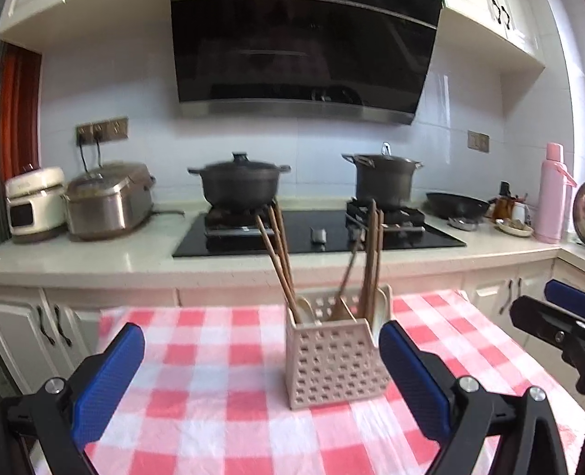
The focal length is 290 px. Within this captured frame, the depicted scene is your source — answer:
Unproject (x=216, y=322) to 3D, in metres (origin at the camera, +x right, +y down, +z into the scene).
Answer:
(-0.149, 0.170, 0.539)

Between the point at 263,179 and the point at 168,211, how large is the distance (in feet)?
1.610

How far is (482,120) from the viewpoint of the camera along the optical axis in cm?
119.5

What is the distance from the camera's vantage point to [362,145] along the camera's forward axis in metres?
1.141

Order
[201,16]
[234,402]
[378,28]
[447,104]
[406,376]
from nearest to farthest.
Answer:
[406,376] < [234,402] < [201,16] < [378,28] < [447,104]

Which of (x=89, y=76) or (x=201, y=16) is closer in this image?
(x=201, y=16)

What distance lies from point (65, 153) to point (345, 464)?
1392mm

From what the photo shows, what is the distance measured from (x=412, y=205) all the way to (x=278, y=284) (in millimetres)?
899

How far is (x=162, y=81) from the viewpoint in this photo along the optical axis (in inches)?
36.30

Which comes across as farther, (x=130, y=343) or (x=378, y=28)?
(x=378, y=28)

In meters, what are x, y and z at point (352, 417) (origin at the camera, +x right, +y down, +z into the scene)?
(0.087, 0.239, 0.324)

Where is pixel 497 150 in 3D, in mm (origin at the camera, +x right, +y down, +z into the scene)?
(1170, -488, 1257)

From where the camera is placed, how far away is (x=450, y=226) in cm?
96.6

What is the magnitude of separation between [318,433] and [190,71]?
39.58 inches

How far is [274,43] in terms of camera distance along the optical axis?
76.9cm

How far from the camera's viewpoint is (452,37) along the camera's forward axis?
1036mm

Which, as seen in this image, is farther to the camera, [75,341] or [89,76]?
[89,76]

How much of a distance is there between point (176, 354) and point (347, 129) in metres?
1.031

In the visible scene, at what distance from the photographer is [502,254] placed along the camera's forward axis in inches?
26.81

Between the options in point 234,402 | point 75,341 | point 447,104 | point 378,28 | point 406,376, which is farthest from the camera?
point 447,104

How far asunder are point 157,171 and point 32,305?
700 millimetres

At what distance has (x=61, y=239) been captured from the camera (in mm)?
714

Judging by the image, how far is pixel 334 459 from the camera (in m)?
0.260
